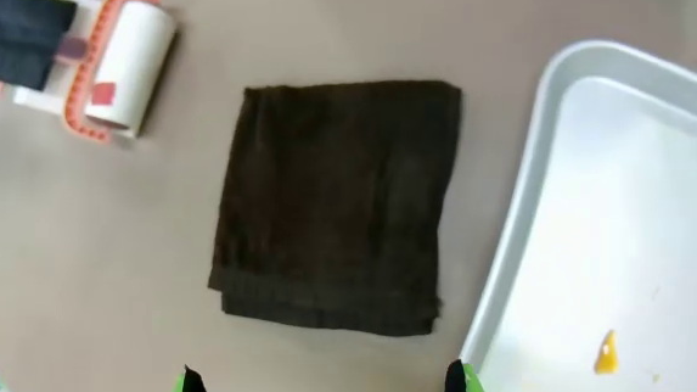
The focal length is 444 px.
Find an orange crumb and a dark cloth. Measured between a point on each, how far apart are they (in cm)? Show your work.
Orange crumb: at (608, 353), depth ≈ 22.5 cm
Dark cloth: at (339, 201), depth ≈ 28.8 cm
Gap across the image ≈ 19.2 cm
Depth gap = 28.8 - 22.5 = 6.3 cm
Distance = √(gap across the image² + depth gap²) = √(19.2² + 6.3²) = 20.2 cm
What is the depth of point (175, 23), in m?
0.360
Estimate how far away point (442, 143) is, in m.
0.263
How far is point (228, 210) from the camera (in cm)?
32.1
